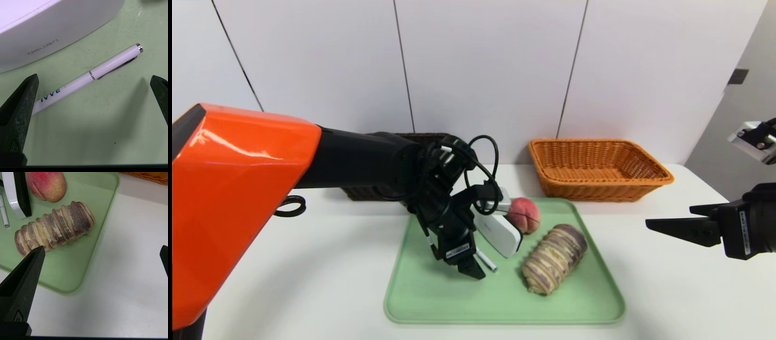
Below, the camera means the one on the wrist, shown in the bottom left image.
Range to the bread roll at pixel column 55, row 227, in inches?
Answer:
10.3 in
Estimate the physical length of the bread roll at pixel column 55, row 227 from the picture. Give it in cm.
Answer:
15.1 cm
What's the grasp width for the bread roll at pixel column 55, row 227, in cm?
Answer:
6.3 cm
